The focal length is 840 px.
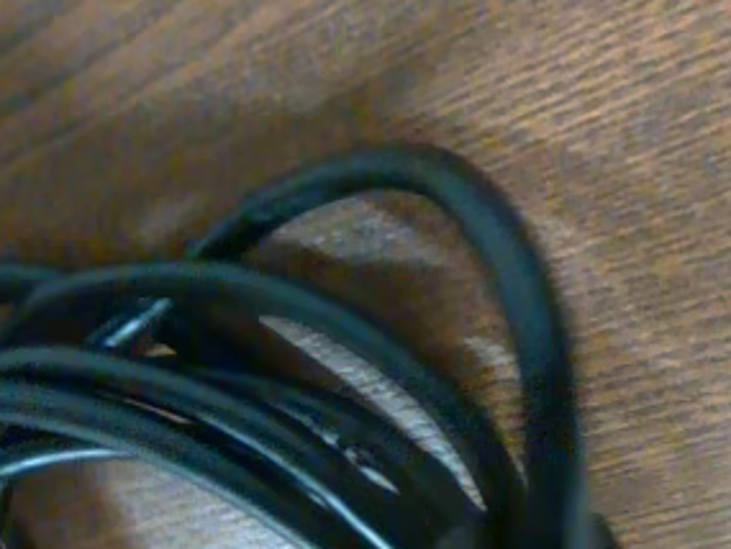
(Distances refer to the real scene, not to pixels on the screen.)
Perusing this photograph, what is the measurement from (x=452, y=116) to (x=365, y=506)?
0.170ft

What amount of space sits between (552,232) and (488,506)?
0.038m

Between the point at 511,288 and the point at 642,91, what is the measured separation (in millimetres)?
30

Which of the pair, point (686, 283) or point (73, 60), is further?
point (73, 60)

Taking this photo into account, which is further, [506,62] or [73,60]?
[73,60]

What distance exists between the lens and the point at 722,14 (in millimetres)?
88

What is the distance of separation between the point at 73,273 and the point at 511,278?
6.6cm

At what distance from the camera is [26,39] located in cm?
13.0

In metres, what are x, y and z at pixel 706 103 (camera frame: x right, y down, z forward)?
(0.040, -0.020, 0.092)

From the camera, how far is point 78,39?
0.126 m

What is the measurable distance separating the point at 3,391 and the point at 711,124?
0.097 metres

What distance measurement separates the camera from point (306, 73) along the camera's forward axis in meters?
0.113

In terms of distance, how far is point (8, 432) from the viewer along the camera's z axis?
0.452 ft

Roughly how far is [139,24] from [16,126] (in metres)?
0.028

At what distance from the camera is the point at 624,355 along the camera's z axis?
107mm

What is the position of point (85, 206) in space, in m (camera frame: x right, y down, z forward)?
(-0.041, -0.010, 0.136)

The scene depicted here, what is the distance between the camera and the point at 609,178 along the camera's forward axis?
0.100 m

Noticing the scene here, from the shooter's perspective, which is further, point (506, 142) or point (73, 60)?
point (73, 60)

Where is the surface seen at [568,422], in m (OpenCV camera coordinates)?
(0.027, 0.020, 0.109)

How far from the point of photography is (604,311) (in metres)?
0.106

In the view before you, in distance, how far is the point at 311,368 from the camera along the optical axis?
0.416 feet
